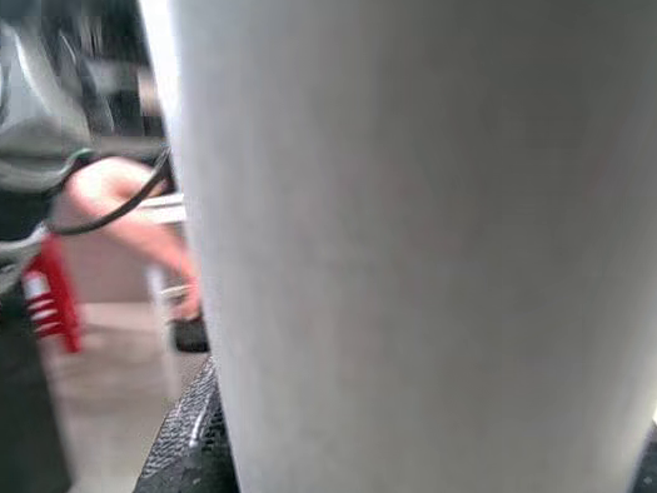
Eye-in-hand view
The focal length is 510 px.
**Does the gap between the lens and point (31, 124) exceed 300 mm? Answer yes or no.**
No

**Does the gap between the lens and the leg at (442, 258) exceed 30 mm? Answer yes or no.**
Yes

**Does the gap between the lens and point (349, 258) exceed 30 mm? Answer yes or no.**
Yes

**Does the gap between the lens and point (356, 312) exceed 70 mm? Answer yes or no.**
No

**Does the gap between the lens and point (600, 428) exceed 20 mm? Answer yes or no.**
Yes

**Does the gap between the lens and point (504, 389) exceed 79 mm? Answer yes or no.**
No

